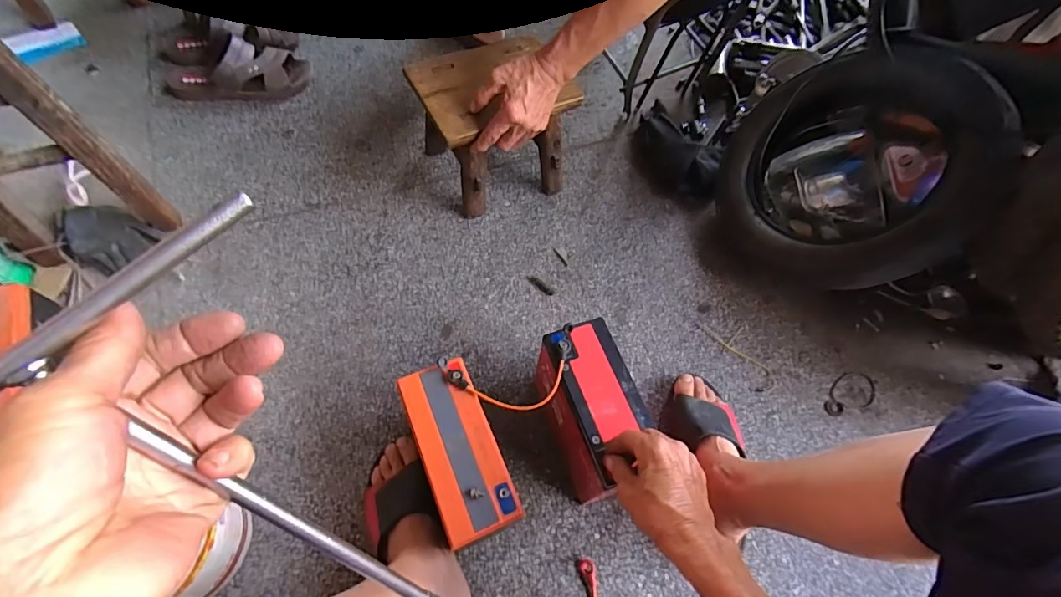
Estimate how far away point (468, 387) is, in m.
0.493
